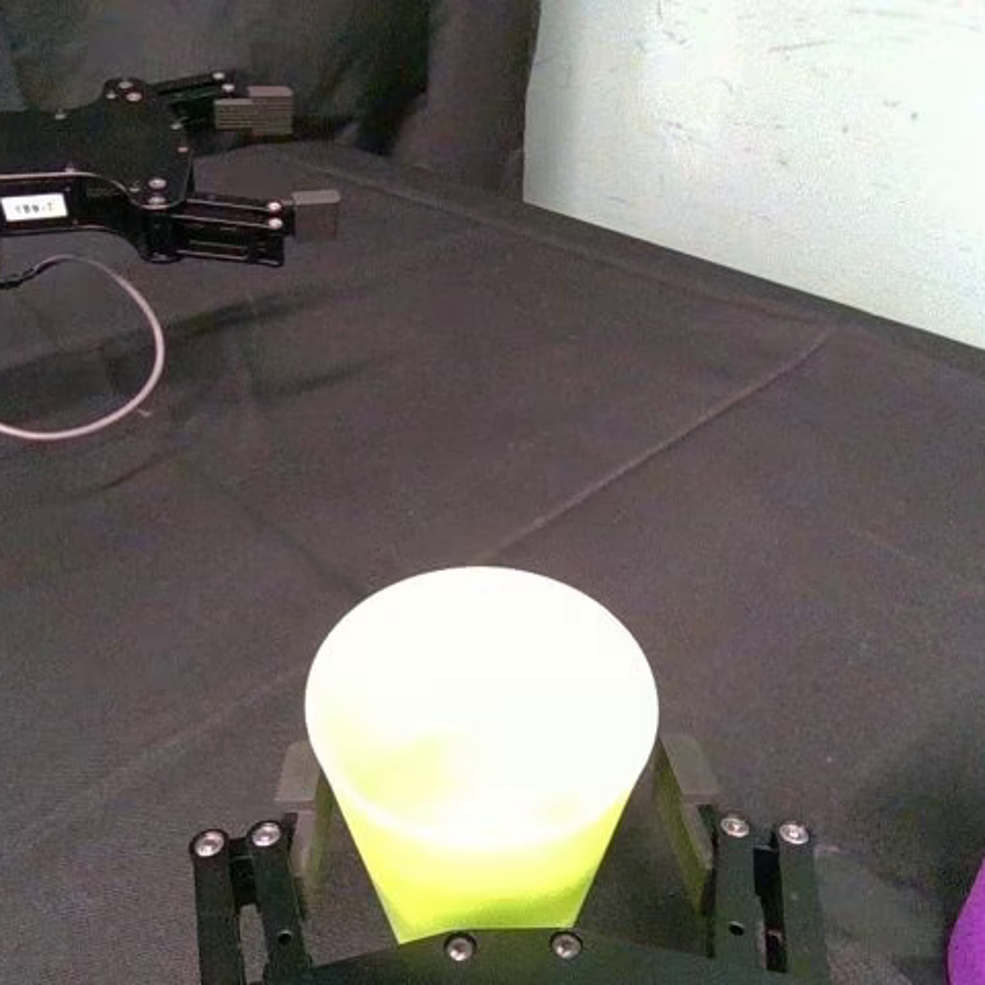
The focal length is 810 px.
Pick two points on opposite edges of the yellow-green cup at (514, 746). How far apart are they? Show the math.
Real size ≈ 6.0 cm
Edge pixels: (323, 765), (656, 732)
Size in pixels = sqrt((656 - 323)^2 + (765 - 732)^2) = 335 px
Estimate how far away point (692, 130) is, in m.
0.781
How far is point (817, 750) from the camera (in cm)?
23.0
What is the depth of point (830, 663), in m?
0.255
